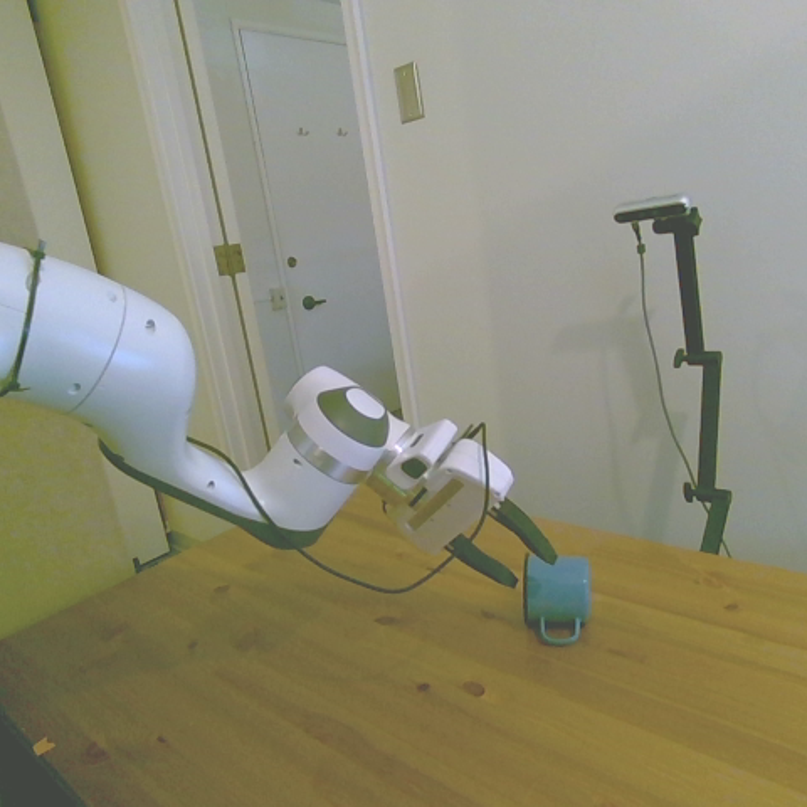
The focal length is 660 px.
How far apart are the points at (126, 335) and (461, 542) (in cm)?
47.2
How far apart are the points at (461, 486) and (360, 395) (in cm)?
14.9
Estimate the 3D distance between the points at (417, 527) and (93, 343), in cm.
45.4
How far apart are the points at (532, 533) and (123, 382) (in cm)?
45.6
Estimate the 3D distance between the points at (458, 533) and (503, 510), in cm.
10.3
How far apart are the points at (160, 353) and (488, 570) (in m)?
0.48
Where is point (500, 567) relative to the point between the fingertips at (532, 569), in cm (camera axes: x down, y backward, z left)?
0.5, -3.0, 3.5
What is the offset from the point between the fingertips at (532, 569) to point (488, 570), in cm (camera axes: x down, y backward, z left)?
0.8, -2.4, 5.0
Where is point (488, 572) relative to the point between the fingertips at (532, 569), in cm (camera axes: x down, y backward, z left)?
1.1, -2.6, 5.0
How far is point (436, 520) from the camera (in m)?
0.79
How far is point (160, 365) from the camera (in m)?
0.50
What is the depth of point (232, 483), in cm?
63.9
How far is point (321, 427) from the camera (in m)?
0.65
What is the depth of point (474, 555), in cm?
81.0
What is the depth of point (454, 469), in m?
0.70
